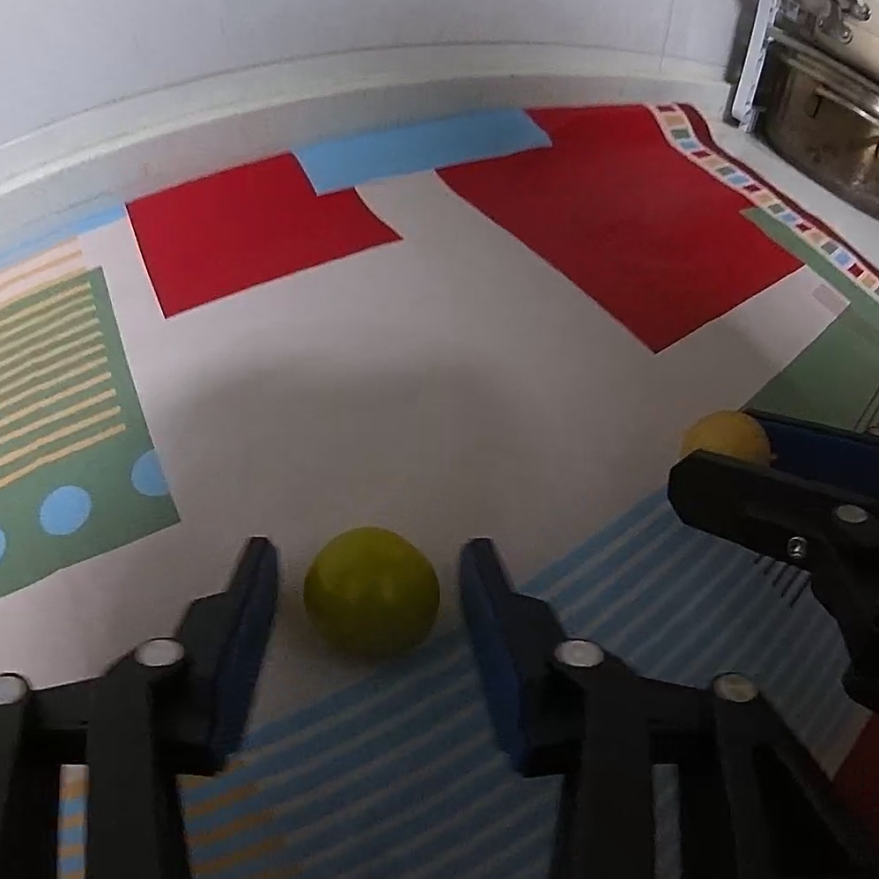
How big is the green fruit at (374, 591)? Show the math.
Real span ~ 2.7 cm
Endpoints: (326, 640), (417, 549)
Span in pixels = sqrt((417 - 326)**2 + (640 - 549)**2) = 129 px
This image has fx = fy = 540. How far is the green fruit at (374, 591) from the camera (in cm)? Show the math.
Distance = focal length * real span / span in pixels = 540 * 2.7 / 129 = 11.3 cm
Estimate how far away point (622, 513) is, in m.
0.140
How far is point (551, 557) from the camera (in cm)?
13.3
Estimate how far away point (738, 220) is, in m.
0.260
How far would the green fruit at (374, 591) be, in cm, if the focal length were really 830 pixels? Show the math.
Distance = focal length * real span / span in pixels = 830 * 2.7 / 129 = 17.4 cm
